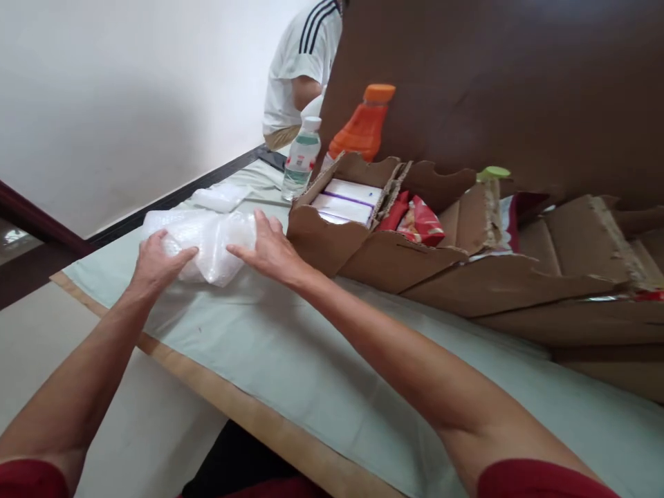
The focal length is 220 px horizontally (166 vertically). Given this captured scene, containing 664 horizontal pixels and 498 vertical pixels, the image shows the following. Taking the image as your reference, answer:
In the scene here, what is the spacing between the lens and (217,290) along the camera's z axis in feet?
1.109

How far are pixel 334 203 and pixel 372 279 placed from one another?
18.5 cm

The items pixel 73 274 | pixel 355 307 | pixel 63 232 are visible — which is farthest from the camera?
pixel 63 232

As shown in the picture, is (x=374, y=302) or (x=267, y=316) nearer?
(x=267, y=316)

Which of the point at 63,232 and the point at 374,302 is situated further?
the point at 63,232

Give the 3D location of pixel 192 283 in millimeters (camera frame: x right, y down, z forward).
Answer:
(-241, 81, 333)

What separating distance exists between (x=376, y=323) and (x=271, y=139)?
47.49 inches

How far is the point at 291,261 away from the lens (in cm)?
26.1

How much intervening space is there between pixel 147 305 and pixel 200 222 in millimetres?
205

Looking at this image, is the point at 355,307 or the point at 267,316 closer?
the point at 355,307

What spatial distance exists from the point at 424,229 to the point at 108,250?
600 mm

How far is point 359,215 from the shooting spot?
0.376 m

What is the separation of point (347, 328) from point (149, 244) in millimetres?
309

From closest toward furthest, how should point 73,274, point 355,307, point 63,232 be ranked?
point 355,307 → point 73,274 → point 63,232

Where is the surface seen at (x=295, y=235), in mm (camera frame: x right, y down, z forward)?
(-56, -28, 337)

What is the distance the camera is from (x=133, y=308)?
0.203m

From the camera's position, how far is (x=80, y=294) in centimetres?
26.5

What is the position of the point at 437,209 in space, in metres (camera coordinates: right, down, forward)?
(0.179, -0.094, 0.475)

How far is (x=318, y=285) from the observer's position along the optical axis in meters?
0.246

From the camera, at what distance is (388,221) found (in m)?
0.407

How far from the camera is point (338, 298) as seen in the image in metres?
0.241

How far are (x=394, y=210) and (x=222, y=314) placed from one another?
0.370 meters

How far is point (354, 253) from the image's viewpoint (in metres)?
0.356
